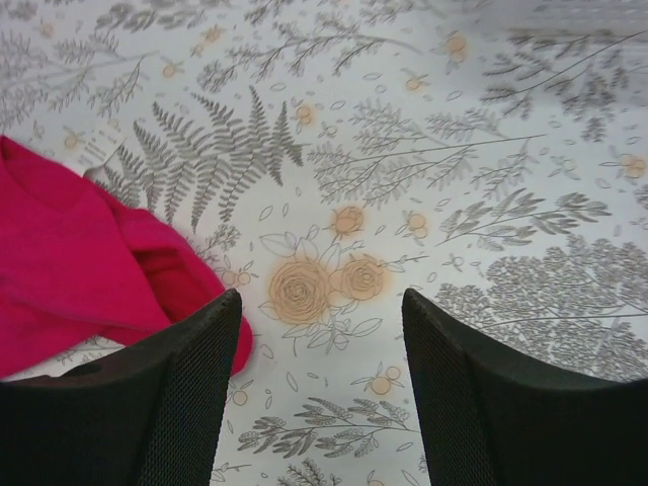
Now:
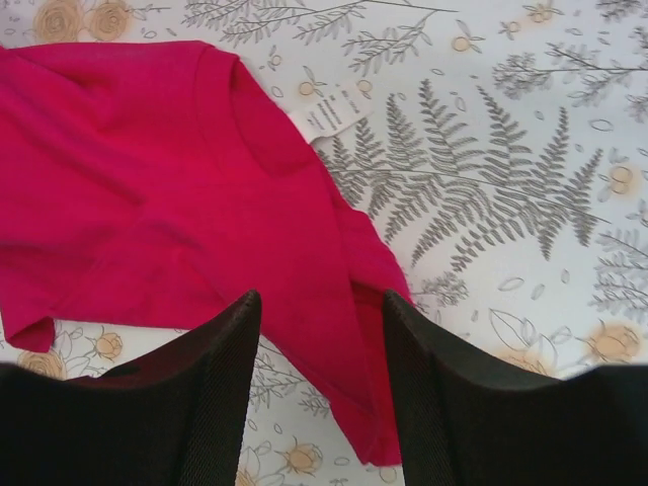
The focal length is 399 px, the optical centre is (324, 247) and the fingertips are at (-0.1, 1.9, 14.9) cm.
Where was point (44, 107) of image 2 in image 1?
out of view
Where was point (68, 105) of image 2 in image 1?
out of view
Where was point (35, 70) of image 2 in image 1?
out of view
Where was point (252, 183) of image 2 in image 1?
[43, 219]
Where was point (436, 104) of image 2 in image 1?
[168, 116]
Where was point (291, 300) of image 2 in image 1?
[100, 288]
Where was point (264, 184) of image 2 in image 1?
[53, 216]
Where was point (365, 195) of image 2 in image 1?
[141, 198]
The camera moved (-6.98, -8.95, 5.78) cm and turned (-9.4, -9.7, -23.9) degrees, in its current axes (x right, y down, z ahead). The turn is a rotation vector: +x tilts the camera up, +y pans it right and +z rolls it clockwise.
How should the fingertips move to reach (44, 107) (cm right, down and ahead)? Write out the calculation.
Same point in image 1: out of view, so can't triangulate
Estimated depth ≈ 22.0 cm
Right of the camera ≈ -15.7 cm
Down from the camera ≈ -7.8 cm
Offset = (right, down, depth) - fingertips = (-15.7, -7.8, 22.0) - (-0.1, 1.9, 14.9) = (-15.6, -9.7, 7.1) cm
Between the fingers? no
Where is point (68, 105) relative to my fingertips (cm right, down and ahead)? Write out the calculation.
Same point in image 1: out of view, so can't triangulate
Estimated depth ≈ 22.0 cm
Right of the camera ≈ -14.3 cm
Down from the camera ≈ -7.9 cm
Offset = (right, down, depth) - fingertips = (-14.3, -7.9, 22.0) - (-0.1, 1.9, 14.9) = (-14.2, -9.8, 7.1) cm
Between the fingers? no
